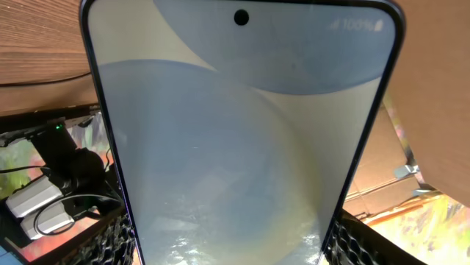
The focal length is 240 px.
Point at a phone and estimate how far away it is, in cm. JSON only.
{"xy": [240, 83], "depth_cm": 6.3}
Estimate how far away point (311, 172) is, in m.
0.076
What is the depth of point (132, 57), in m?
0.060
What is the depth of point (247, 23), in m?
0.056
